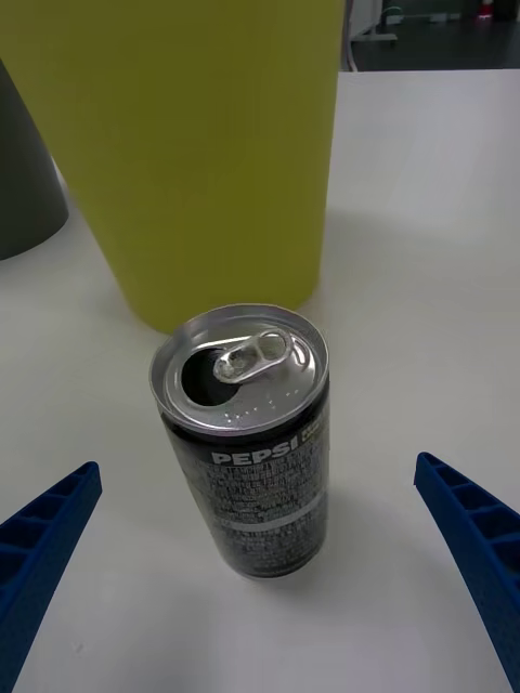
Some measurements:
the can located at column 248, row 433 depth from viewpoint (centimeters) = 10.8
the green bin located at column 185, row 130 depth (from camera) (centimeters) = 19.3
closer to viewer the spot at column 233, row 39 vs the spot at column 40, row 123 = spot at column 233, row 39
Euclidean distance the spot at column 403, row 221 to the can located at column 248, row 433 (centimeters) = 33.3
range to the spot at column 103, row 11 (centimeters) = 15.8
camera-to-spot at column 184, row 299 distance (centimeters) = 27.1
